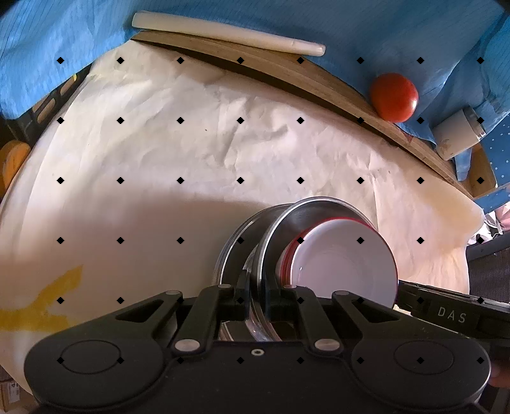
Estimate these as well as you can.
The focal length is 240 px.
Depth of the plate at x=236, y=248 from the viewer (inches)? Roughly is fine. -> Estimated at 7 inches.
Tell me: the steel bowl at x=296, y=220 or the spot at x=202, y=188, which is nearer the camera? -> The steel bowl at x=296, y=220 is in front.
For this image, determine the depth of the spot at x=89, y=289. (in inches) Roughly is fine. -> Somewhere near 6 inches.
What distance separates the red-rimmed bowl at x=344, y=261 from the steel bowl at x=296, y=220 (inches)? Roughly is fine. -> Approximately 2 inches.
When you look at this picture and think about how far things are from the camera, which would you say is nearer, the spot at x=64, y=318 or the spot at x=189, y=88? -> That's the spot at x=64, y=318.
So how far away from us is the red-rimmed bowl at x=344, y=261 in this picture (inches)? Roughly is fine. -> Its depth is about 6 inches.
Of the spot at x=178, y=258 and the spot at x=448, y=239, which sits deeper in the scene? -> I think the spot at x=448, y=239.
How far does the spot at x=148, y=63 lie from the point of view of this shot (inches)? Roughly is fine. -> The camera is 8 inches from the spot at x=148, y=63.
